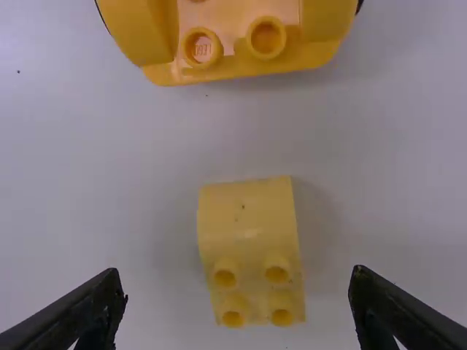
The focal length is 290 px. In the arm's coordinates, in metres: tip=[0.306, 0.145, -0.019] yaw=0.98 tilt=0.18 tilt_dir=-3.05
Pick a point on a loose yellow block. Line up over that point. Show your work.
Loose yellow block: at (249, 211)
Going straight down, the gripper lands at: (236, 283)
Gap right in the image ≈ 0.004 m
Gap up in the image ≈ 0.028 m
Image right, in the arm's axes = (cos(yaw), sin(yaw)) = (cos(0.98), sin(0.98)) = (0.557, 0.830)
Image up, in the arm's axes = (-sin(yaw), cos(yaw)) = (-0.830, 0.557)
Move = gap right × image right + gap up × image up = 0.004 × (0.557, 0.830) + 0.028 × (-0.830, 0.557) = (-0.021, 0.019) m
Target = tip + move = (0.306, 0.145) + (-0.021, 0.019) = (0.285, 0.164) m
Length of the move = √((-0.021)² + 0.019²) = 0.028 m
Lined up to begin with (within 0.02 m)? 0.028 ≥ 0.02, so no
